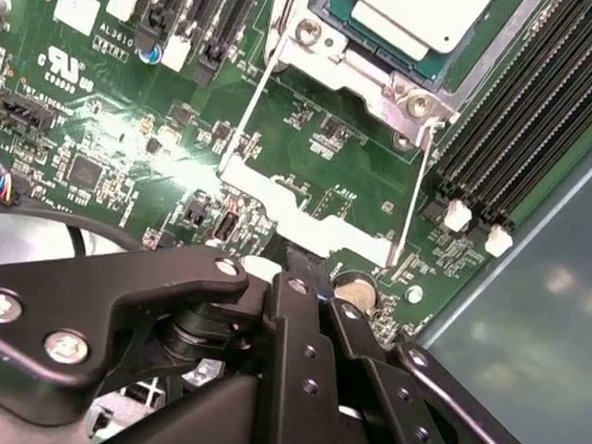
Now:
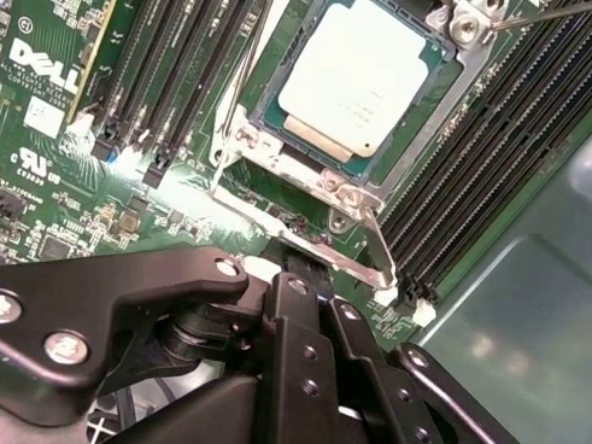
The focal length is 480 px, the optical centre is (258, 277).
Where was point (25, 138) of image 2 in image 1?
[55, 35]
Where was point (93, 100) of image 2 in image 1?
out of view
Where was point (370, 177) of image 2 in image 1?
[445, 82]
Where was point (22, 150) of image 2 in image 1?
[51, 50]
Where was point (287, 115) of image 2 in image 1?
[357, 0]
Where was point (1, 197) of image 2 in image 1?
[28, 105]
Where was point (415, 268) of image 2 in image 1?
[489, 189]
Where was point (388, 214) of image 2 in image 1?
[462, 125]
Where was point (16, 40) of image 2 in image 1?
out of view
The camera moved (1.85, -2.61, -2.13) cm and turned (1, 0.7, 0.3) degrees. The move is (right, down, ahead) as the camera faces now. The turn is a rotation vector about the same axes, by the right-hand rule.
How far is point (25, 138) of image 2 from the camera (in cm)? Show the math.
Same point in image 1: (55, 35)
Lens distortion: small
Without the rotation = (55, 35) rotated by (-1, -0.7, -0.3) degrees = (49, 45)
Disparity in y = 45 − 138 = -93 px
Pixels from centre = 45 − 277 = -232 px
Depth = (focal length × move down − pixels from centre × move ahead) / disparity = (480 × (-2.61) − (-232) × (-2.13)) / (-93) = (-1252.8 − 494.16) / (-93) = -1746.96 / (-93) = 18.8 cm
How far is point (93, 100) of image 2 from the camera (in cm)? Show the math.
Same point in image 1: out of view, so can't triangulate
Estimated depth ≈ 16.5 cm
